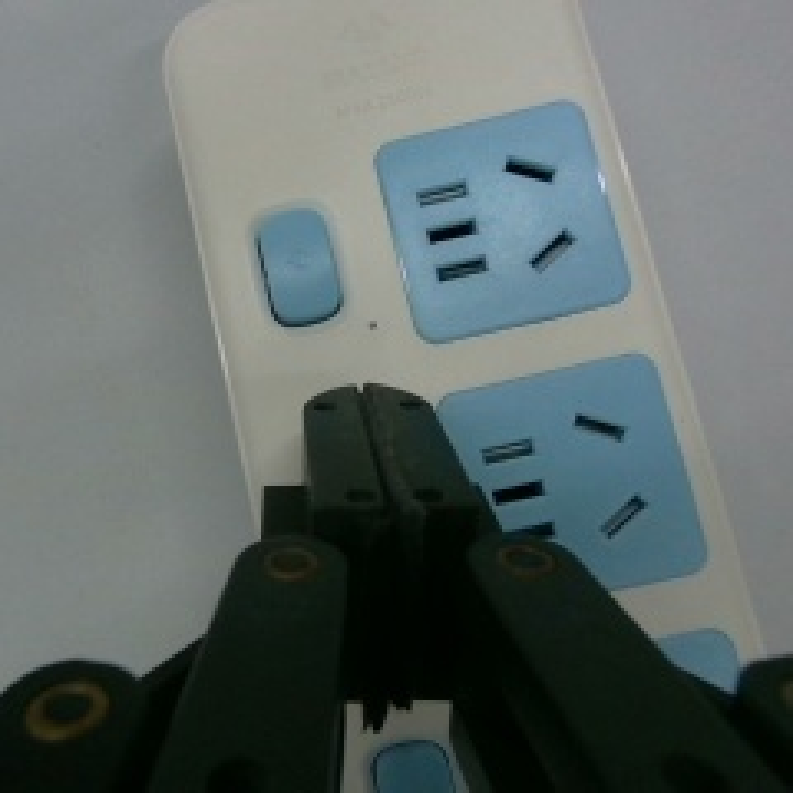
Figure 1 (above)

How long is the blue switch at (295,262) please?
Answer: 18 millimetres
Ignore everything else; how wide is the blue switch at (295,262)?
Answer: 12 millimetres
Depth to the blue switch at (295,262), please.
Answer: 114 millimetres
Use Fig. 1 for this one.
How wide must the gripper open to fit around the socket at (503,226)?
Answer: 34 millimetres
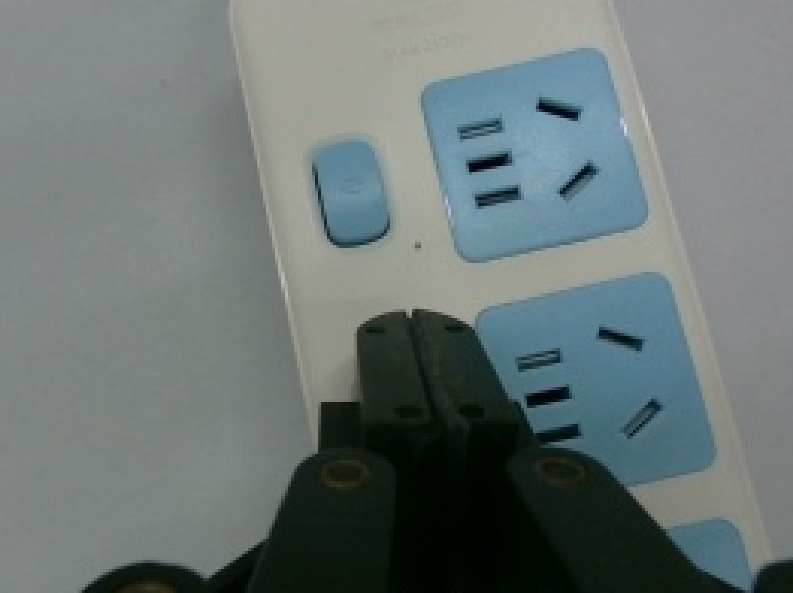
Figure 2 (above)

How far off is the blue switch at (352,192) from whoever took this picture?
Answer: 115 millimetres
